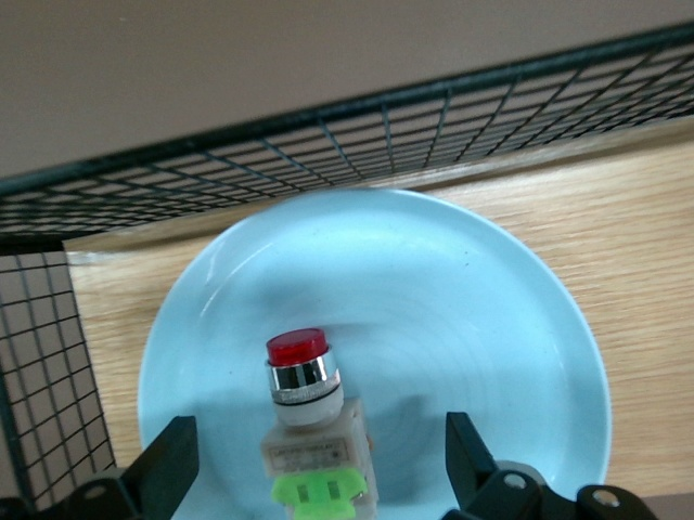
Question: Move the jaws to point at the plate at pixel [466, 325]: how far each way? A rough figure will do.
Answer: The move is 6 cm right and 4 cm up.

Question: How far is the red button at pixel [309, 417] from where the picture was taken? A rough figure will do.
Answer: Estimated at 16 cm.

